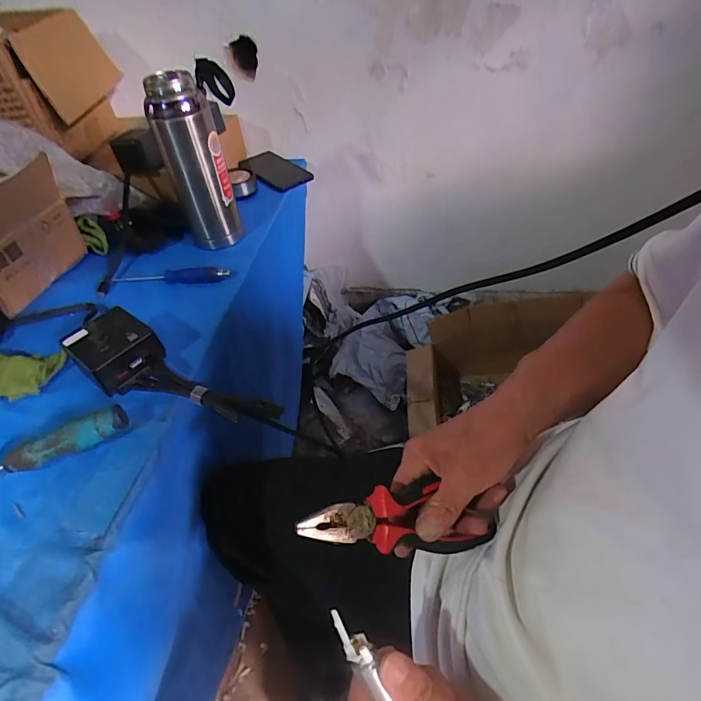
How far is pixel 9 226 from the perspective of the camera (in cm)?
50.9

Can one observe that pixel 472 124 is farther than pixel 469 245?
No

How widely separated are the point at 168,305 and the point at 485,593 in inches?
18.90

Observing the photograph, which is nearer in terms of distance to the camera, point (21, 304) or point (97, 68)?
point (21, 304)

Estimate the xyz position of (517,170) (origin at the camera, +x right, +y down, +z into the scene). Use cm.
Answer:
(33.4, -35.8, 83.1)

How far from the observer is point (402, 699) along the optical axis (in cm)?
24.3

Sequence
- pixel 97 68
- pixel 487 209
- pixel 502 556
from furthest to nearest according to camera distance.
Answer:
pixel 487 209, pixel 97 68, pixel 502 556

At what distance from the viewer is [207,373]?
19.36 inches

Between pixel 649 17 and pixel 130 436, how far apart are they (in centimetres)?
90.4

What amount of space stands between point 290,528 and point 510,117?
0.774 m

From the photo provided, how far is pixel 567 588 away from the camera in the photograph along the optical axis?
0.809 feet

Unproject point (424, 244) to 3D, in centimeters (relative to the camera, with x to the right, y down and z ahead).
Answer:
(18.5, -26.5, 104.1)

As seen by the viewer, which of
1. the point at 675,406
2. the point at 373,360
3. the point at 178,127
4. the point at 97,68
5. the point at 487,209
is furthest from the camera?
the point at 373,360

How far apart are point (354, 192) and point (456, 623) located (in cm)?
77.3

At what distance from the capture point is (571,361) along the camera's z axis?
340 millimetres

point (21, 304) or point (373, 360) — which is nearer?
point (21, 304)

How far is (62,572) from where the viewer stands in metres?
0.328

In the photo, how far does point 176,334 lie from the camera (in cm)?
51.5

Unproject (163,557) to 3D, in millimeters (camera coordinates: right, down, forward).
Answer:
(-192, 213, 429)

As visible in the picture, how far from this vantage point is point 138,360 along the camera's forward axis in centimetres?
45.3

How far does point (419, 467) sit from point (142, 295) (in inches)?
17.57

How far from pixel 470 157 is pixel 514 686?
80.9 cm

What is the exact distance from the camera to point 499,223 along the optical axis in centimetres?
92.7
